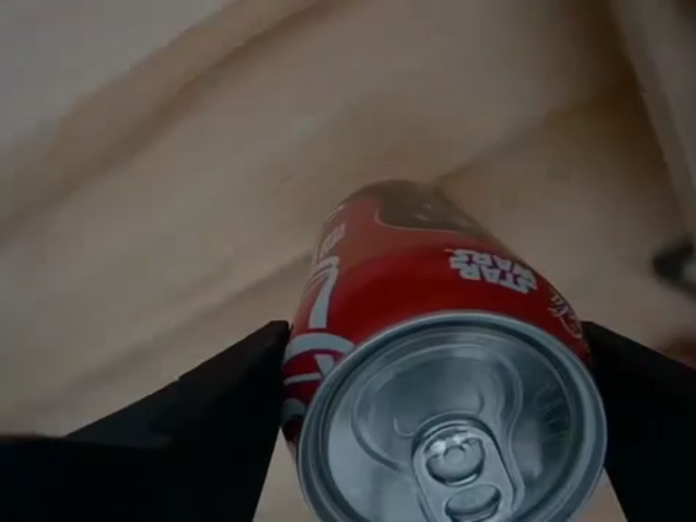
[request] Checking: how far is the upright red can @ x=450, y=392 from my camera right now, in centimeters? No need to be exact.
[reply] around 8 centimeters
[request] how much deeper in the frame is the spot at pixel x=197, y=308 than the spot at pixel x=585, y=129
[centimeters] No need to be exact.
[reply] around 3 centimeters
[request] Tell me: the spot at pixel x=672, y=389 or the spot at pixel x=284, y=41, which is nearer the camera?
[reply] the spot at pixel x=672, y=389
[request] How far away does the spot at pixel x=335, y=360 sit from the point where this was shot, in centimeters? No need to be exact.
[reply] around 8 centimeters
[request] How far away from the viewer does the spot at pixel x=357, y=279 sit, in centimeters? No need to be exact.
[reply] around 9 centimeters
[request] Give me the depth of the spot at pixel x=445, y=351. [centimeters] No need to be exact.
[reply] around 8 centimeters
